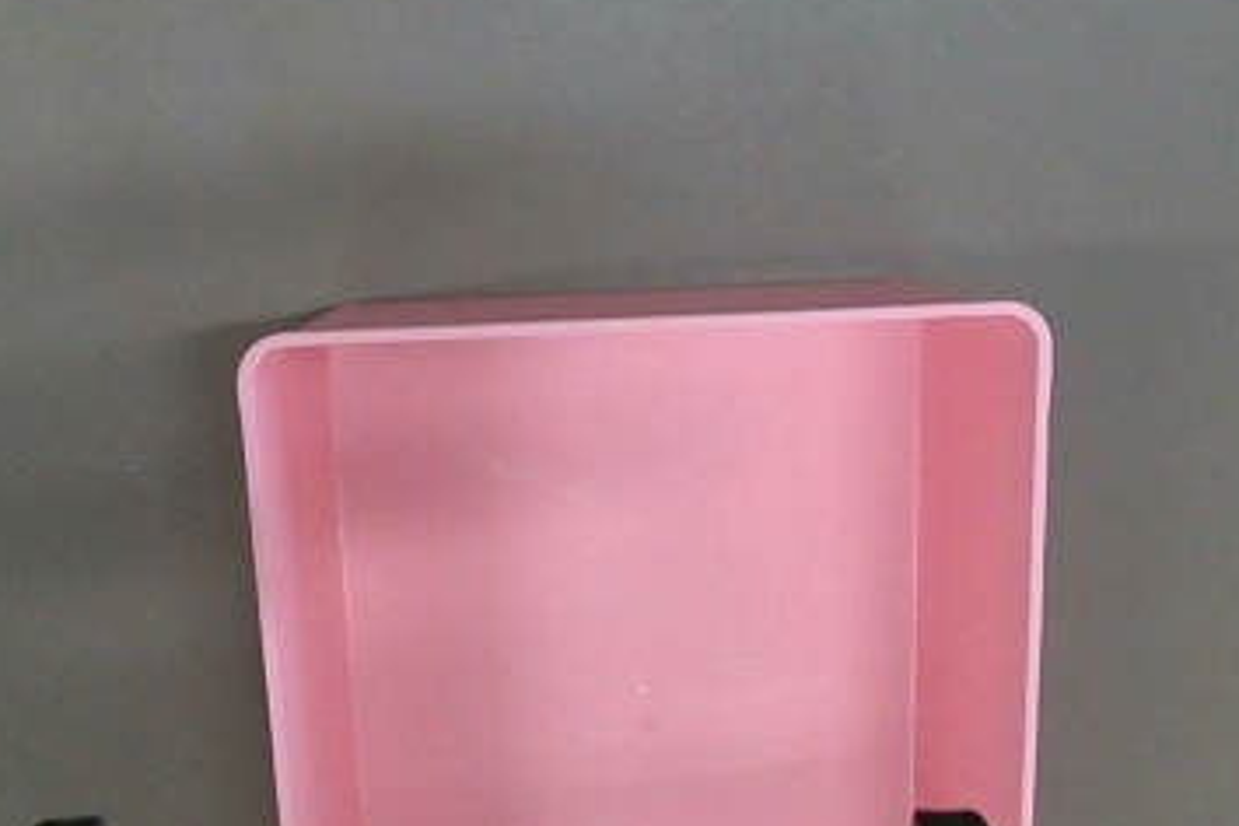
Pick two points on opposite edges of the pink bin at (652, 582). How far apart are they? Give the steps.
Actual span ≈ 24.0 cm
Edge pixels: (274, 731), (1034, 731)
Span in pixels = 1034 - 274 = 760 px
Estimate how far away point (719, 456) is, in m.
0.505
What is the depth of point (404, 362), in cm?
49.0
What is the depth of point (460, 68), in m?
0.470
